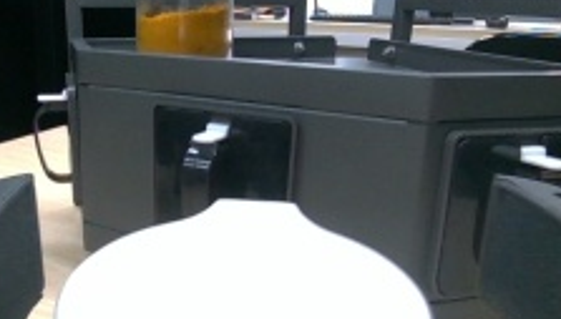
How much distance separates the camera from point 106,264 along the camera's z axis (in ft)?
0.294

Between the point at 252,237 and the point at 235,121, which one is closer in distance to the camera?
the point at 252,237

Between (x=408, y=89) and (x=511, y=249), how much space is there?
0.128 metres

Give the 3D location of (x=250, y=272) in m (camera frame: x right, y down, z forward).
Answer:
(-0.005, 0.019, 0.090)

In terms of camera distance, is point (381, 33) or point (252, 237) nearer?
point (252, 237)

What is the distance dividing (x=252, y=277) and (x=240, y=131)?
0.559ft

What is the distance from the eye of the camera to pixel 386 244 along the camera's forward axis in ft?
0.786

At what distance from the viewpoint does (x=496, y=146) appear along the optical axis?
0.799 feet

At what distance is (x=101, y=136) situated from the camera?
0.977 ft

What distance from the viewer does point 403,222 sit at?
0.767ft

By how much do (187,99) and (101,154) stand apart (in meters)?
0.070

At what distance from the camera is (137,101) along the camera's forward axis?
0.925 ft

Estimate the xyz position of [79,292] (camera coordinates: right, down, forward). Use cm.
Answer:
(-3.1, 2.1, 8.1)

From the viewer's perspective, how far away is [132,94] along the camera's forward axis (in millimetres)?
283

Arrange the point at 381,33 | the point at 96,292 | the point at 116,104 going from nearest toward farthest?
the point at 96,292, the point at 116,104, the point at 381,33

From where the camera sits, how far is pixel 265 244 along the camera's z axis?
10.0cm

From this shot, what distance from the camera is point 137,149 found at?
287mm

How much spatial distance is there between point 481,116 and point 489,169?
0.91 inches

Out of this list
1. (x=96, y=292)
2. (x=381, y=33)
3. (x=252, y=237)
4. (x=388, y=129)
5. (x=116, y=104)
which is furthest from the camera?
(x=381, y=33)

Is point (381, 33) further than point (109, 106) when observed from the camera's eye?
Yes

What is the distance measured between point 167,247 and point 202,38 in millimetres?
249

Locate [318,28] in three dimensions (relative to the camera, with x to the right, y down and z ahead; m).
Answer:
(0.106, -0.392, 1.679)
